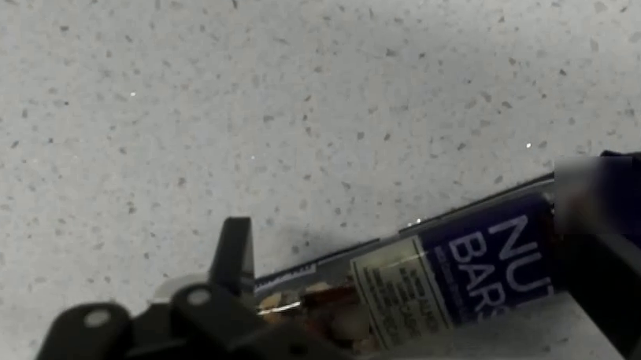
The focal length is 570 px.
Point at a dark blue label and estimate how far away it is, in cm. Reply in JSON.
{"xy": [487, 251], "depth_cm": 17.4}
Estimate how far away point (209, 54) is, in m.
0.183
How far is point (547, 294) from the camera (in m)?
0.175
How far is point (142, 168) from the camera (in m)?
0.194
